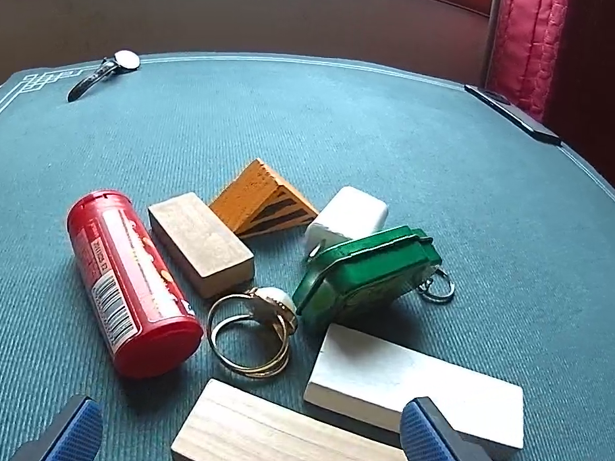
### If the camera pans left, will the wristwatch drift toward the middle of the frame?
yes

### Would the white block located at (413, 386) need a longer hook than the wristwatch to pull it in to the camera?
no

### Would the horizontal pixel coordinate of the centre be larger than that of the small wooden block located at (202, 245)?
yes

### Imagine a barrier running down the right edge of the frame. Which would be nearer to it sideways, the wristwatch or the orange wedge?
the orange wedge

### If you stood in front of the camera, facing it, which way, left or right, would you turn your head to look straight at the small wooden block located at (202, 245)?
right

